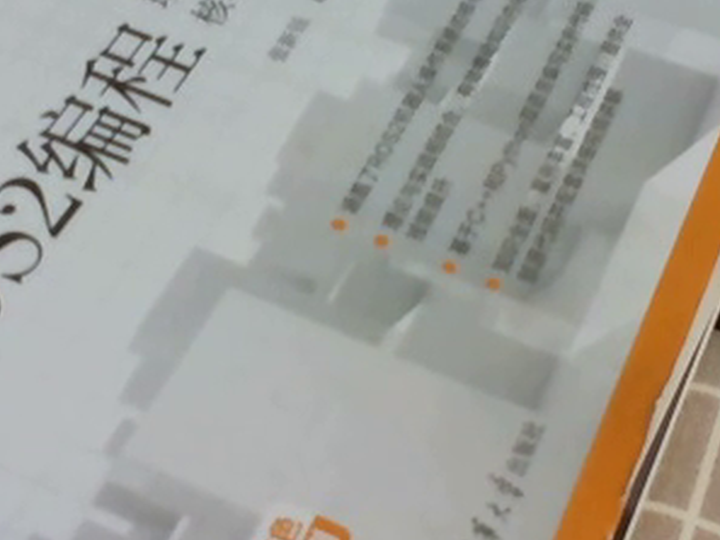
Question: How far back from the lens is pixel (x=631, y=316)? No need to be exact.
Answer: About 262 millimeters.

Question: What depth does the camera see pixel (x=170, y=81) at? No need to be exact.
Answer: About 292 millimeters.

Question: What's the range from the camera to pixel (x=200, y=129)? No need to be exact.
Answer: About 284 millimeters.

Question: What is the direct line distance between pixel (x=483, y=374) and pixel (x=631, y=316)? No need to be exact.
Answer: About 31 millimeters.

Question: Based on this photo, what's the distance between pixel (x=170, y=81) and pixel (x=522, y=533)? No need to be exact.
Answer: About 118 millimeters.

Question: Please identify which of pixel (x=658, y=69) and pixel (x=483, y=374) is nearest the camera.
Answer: Pixel (x=483, y=374).

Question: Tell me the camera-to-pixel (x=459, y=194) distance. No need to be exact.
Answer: About 278 millimeters.

